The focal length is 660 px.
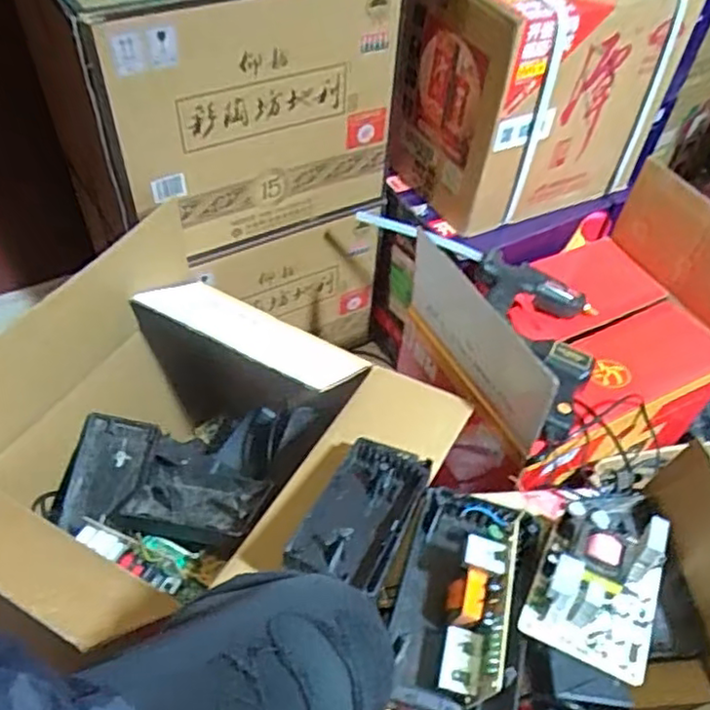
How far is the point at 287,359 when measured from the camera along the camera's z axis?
2.527ft

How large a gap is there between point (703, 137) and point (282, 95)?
3.990 ft

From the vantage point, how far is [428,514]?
26.41 inches

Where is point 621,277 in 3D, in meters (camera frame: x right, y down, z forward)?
(0.397, -0.110, 0.985)

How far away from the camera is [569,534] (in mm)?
630

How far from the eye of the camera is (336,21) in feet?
2.58

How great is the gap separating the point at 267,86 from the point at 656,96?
553 mm

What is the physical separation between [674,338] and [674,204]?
182 mm

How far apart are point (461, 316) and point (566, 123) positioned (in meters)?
0.31

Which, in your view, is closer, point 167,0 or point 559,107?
point 167,0

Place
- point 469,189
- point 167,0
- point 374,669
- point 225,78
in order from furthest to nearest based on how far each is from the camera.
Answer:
point 469,189, point 225,78, point 167,0, point 374,669

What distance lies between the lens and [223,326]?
803mm

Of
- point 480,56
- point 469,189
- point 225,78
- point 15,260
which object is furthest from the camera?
point 15,260

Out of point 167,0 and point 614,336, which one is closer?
point 167,0

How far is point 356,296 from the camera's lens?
113.5 centimetres

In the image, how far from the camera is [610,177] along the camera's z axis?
3.298 feet

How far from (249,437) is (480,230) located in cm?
44.9

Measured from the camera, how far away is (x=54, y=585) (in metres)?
0.54

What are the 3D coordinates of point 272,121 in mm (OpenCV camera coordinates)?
(-98, -275, 827)

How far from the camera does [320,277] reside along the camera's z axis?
105.6cm

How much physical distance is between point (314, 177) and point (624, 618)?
66.5 centimetres

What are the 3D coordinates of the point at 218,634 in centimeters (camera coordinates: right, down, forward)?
(-8.1, 16.8, 37.8)

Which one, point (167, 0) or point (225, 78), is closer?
point (167, 0)
